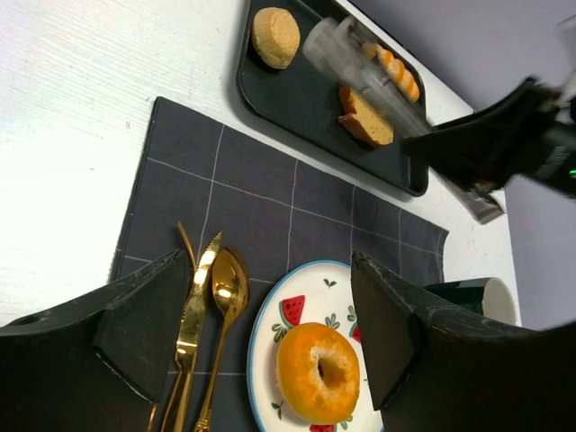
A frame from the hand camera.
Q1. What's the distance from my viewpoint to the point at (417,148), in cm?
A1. That's 35.0 centimeters.

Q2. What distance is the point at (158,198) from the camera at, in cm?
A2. The depth is 30.8 centimeters.

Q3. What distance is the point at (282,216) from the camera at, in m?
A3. Looks like 0.385 meters.

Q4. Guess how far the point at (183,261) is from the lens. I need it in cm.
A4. 14.0 centimeters or so.

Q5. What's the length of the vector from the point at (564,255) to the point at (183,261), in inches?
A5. Best guess: 33.5 inches.

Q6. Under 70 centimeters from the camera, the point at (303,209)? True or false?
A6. true

